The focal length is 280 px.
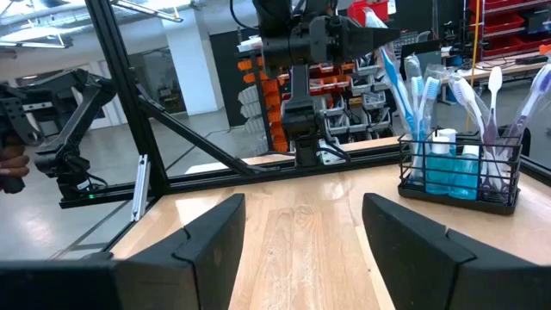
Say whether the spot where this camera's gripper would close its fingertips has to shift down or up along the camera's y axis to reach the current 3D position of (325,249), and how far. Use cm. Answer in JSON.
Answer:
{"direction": "down", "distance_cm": 11.1}

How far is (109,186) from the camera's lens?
74.8 centimetres

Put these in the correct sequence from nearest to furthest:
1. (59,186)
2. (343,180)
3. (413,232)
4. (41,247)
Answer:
(413,232) → (343,180) → (59,186) → (41,247)

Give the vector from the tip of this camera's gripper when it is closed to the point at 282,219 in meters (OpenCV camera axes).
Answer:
(0.000, 0.091, 0.368)

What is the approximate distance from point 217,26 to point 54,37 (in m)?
2.801

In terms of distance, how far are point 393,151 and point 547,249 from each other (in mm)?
328

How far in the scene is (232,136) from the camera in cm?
420.3

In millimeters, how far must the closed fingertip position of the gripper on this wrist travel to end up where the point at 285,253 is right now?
306

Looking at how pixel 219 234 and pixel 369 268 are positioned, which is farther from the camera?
pixel 369 268

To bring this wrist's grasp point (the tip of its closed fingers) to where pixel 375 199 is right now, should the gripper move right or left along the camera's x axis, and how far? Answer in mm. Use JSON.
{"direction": "right", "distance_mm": 24}

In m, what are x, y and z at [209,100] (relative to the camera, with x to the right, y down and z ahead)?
(-1.335, -1.100, 5.472)

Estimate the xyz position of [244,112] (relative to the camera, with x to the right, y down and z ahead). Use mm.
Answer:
(-329, -447, 2843)

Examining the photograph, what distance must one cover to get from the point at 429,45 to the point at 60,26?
217.96 inches

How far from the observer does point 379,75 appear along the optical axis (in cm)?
214.4

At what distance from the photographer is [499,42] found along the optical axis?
4.122m

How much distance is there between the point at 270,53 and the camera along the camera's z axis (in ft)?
1.468

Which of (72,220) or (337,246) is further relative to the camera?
(72,220)

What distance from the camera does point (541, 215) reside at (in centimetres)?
36.1

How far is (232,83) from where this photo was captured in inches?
164.21

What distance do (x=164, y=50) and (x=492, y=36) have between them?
545.3 centimetres

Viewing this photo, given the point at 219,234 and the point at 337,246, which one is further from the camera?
the point at 337,246

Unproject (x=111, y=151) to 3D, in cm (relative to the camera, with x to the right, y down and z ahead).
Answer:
(-270.3, -7.7, 447.8)

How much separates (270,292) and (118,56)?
0.556 m

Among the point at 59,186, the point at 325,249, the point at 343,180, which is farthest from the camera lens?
the point at 59,186

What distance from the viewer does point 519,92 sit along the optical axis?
382.8 cm

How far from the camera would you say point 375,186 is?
1.712ft

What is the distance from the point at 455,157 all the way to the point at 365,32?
21.8 centimetres
